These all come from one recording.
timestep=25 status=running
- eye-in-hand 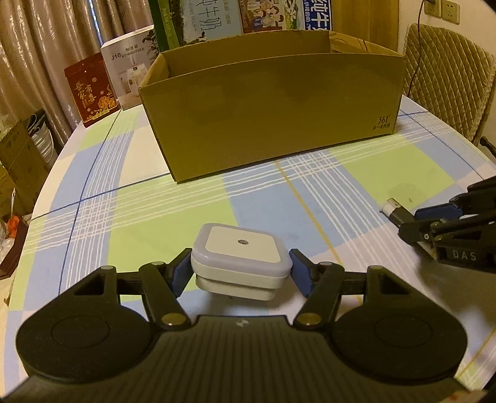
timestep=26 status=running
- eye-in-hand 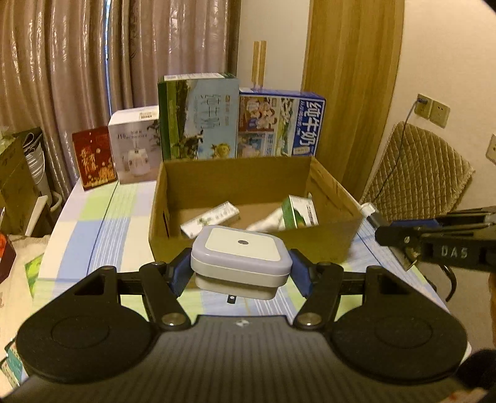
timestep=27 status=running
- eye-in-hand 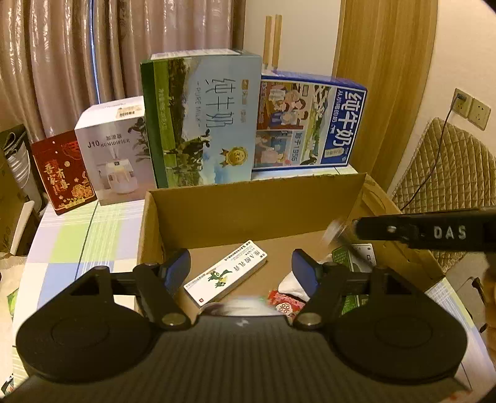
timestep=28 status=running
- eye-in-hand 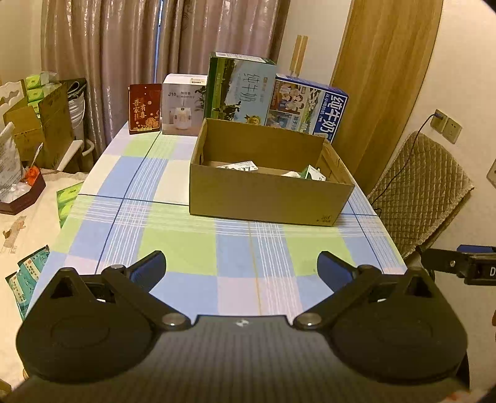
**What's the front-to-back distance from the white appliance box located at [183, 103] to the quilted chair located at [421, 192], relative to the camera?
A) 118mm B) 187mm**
A) 118mm

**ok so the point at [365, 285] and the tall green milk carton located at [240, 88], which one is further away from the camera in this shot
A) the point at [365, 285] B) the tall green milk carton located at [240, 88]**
B) the tall green milk carton located at [240, 88]

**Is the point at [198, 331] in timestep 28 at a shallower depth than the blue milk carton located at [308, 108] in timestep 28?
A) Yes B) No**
A) Yes

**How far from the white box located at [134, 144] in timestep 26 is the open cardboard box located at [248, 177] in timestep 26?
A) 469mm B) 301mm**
B) 301mm

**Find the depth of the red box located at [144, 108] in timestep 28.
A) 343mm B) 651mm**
B) 651mm

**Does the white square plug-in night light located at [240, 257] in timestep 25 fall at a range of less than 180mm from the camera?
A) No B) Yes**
B) Yes

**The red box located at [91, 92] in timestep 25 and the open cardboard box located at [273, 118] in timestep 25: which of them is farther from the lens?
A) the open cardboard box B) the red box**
B) the red box

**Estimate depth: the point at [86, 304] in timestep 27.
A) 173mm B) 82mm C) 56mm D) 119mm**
C) 56mm

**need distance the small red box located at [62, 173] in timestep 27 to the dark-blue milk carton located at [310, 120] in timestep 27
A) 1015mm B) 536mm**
B) 536mm

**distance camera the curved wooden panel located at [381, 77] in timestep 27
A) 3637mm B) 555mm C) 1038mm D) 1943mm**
B) 555mm

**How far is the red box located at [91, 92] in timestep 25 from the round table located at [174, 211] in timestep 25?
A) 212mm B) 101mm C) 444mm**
C) 444mm

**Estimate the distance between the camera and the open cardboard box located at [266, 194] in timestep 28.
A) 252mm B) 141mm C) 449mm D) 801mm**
C) 449mm

